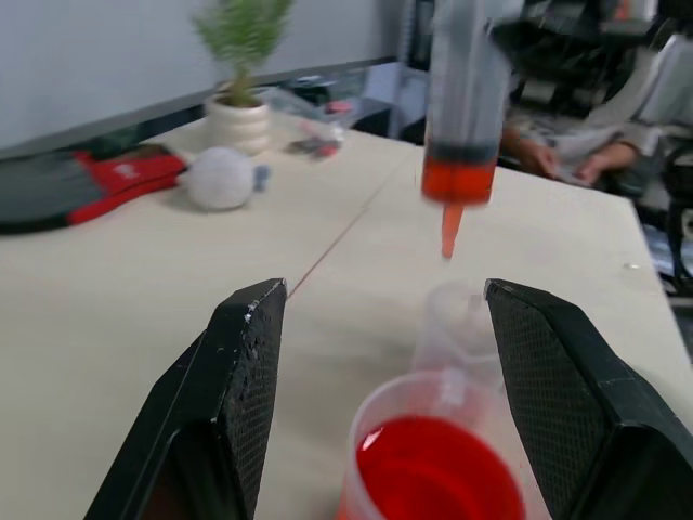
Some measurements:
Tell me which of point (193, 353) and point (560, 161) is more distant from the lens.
I think point (560, 161).
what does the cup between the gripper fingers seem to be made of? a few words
clear plastic
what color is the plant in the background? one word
green
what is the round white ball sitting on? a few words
the table
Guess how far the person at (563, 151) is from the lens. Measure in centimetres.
Roughly 117.5 centimetres.
